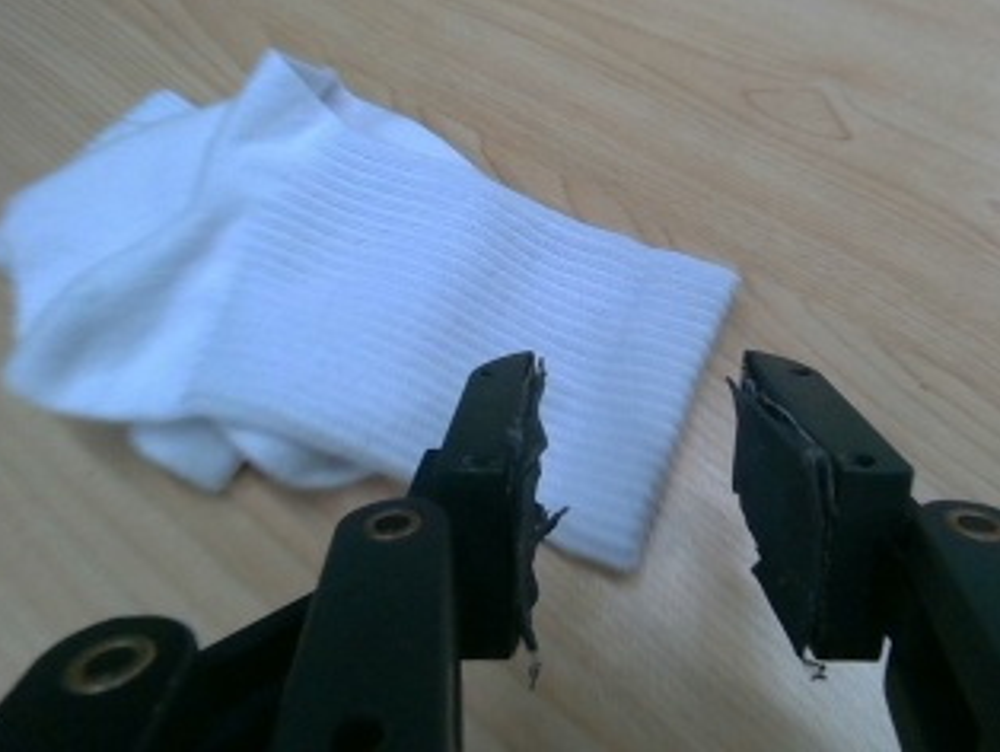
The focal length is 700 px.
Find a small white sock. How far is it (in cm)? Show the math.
Position in the image: (281, 323)
Opposite edges: (277, 477), (435, 153)
Size in the image = sqrt((435 - 277)^2 + (477 - 153)^2) = 360 px
Actual size ≈ 9.0 cm
Distance = focal length * actual size / size in the image = 700 * 9.0 / 360 = 17.5 cm
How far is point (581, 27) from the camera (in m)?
0.209
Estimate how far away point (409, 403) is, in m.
0.147
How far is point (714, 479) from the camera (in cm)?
14.6
